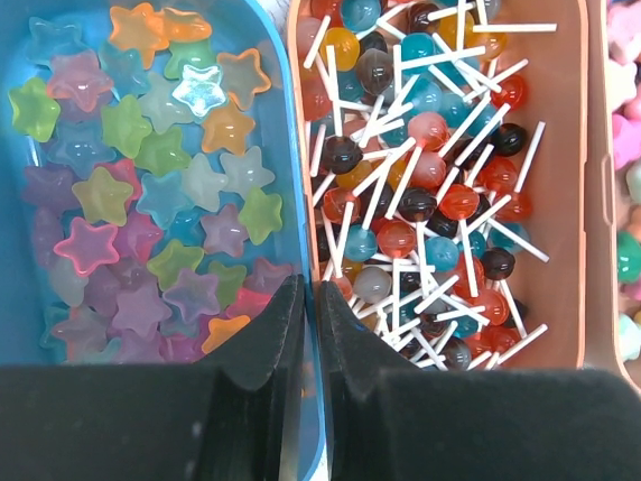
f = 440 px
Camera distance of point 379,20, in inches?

around 6.2 in

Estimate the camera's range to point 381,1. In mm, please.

around 159 mm

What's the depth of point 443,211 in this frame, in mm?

around 165 mm

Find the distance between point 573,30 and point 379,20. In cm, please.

around 6.6 cm

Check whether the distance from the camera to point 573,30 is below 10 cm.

no

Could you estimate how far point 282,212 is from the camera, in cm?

around 15.5 cm

